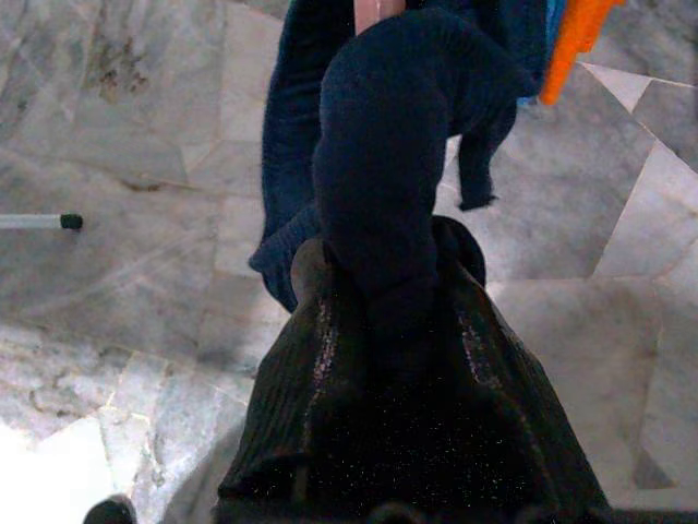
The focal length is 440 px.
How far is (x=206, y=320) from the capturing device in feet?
2.389

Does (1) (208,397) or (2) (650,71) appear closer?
(1) (208,397)

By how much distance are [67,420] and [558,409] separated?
80.4cm

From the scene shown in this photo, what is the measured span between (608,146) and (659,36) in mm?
321

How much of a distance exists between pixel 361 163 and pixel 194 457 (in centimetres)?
70.1

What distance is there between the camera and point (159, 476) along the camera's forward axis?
0.643 meters

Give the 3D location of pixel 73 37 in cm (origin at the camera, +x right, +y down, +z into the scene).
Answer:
(-62.0, -49.1, 98.9)

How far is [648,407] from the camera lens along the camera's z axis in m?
0.658

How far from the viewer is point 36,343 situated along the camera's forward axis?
0.726m

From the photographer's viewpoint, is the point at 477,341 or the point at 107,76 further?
the point at 107,76

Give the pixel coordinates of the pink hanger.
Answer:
(376, 12)

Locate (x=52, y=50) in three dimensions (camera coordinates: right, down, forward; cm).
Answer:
(-65.6, -45.4, 97.4)

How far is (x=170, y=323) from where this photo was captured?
0.729 m

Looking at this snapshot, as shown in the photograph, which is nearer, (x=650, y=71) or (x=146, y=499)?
(x=146, y=499)

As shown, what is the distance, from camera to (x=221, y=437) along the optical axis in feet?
2.163

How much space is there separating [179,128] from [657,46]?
3.253 feet

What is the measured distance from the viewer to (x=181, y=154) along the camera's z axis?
85.1 cm

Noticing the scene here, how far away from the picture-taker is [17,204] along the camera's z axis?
828 millimetres
